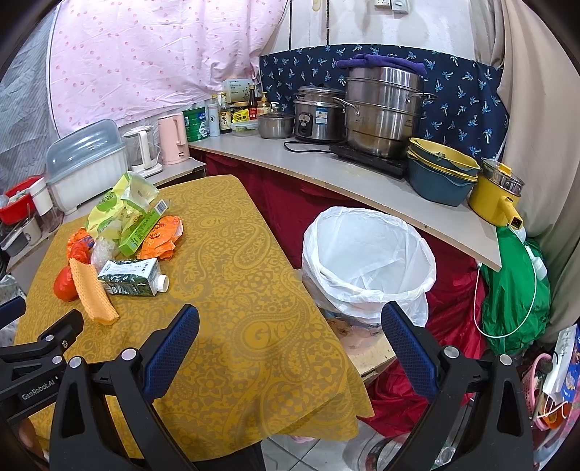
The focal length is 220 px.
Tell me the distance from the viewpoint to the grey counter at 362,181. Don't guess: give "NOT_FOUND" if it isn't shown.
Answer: Estimated at 0.596 m.
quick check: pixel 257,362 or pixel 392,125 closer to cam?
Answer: That's pixel 257,362.
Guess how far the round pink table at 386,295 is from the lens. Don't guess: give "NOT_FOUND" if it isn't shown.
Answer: NOT_FOUND
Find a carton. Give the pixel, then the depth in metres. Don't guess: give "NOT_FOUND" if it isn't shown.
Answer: 130,277, 0.275 m
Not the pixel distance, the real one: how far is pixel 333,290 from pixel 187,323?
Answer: Roughly 0.257 m.
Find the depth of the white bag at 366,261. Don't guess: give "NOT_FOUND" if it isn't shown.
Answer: It's 0.530 m away.
